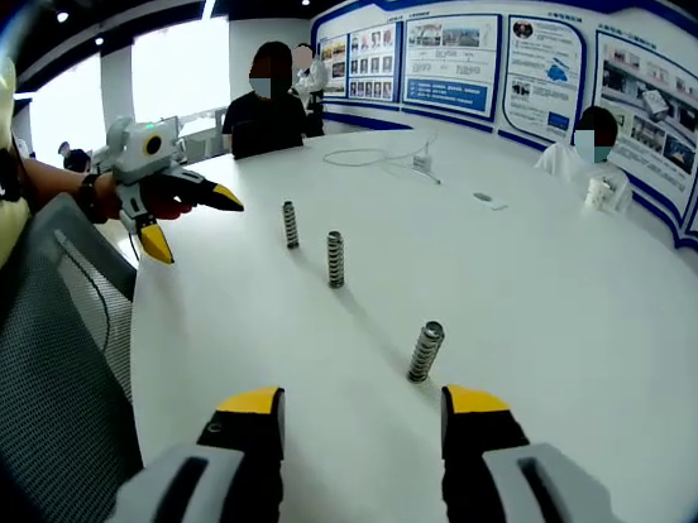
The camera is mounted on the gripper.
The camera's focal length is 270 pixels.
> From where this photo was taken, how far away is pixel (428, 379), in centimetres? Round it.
18 centimetres.
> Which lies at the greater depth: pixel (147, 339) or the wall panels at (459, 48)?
The wall panels at (459, 48).
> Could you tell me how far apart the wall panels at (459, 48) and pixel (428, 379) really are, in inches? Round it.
106 inches.
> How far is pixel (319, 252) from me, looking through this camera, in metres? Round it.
0.32 metres.
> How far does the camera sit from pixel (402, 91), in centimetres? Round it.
253 centimetres.
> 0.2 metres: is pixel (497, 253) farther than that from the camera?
Yes.
